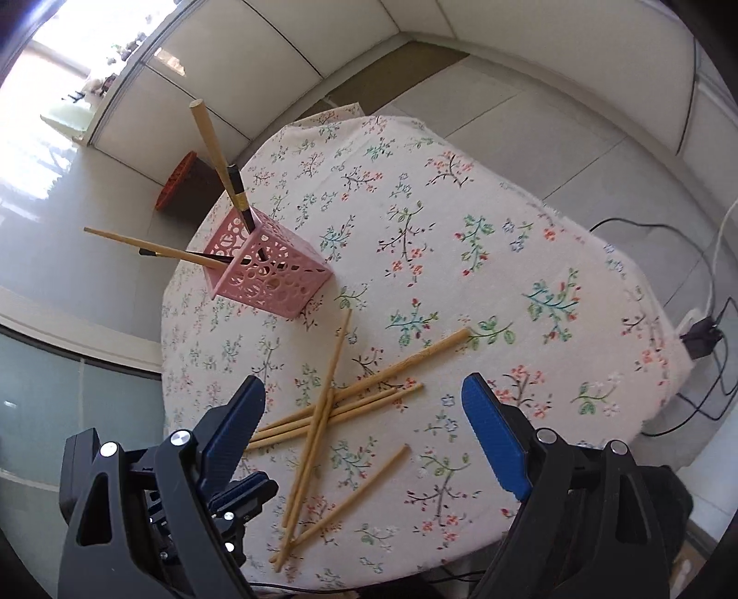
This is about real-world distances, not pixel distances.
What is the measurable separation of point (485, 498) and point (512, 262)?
0.580ft

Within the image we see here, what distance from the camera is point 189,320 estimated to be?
43.9 centimetres

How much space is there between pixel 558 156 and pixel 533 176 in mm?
88

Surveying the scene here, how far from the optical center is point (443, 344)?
0.663 ft

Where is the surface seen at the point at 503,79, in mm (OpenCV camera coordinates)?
(402, -647, 550)

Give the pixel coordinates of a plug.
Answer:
(701,334)

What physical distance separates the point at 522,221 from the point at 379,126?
238 millimetres

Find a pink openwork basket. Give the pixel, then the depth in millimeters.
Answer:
(272, 276), 244 millimeters

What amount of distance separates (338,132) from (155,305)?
714 mm

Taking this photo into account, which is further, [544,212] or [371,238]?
[371,238]

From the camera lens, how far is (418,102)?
0.68 meters

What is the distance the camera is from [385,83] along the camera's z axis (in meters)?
0.80

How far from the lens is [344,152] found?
0.34 metres

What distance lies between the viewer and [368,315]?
250 mm

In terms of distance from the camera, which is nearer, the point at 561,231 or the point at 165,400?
the point at 561,231

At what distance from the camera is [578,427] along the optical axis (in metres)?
0.14

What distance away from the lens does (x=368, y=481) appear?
20.1 centimetres

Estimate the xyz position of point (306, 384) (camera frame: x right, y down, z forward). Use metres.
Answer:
(-0.056, 0.078, 0.264)

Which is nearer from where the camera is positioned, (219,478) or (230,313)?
(219,478)
